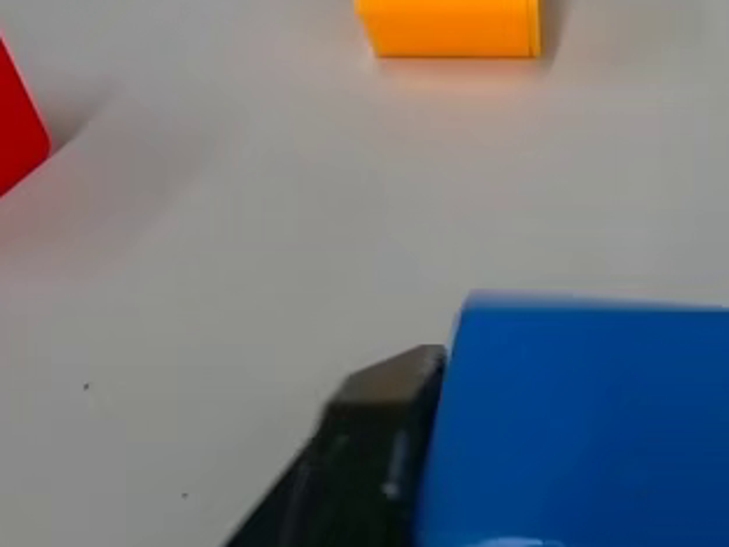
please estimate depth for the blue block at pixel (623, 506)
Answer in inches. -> It's 2.5 inches away.
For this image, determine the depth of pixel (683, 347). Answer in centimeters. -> Close to 7.4 centimeters.
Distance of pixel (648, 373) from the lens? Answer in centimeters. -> Roughly 7.2 centimeters from the viewpoint.
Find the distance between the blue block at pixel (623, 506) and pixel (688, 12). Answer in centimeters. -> Looks like 14.1 centimeters.
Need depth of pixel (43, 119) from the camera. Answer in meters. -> Looks like 0.175 meters.
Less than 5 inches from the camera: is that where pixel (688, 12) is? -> nope
